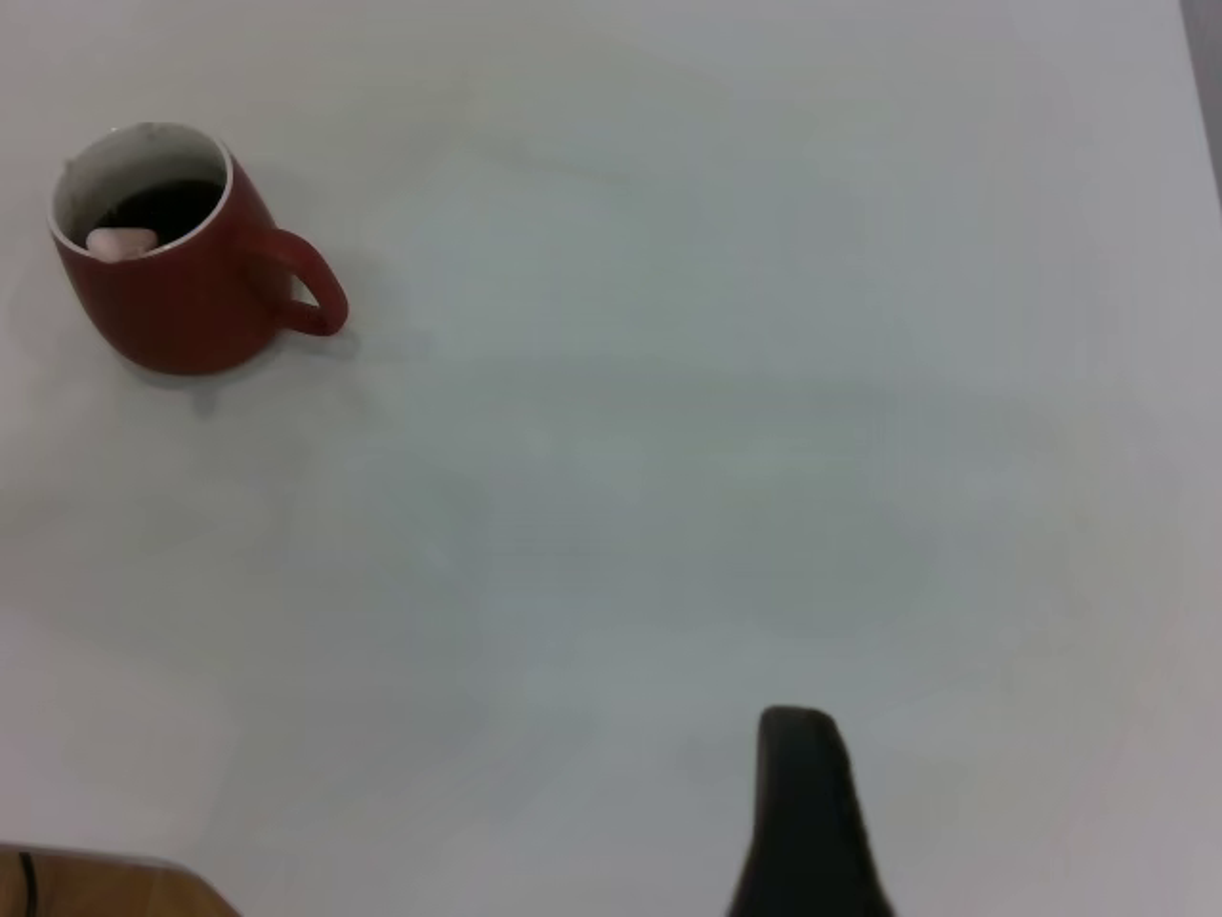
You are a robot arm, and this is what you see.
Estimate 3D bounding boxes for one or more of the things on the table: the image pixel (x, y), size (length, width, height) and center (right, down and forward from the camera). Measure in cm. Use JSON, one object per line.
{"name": "red mug", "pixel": [209, 300], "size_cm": [11.5, 8.4, 9.0], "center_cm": [-19.0, -9.6, 55.0]}

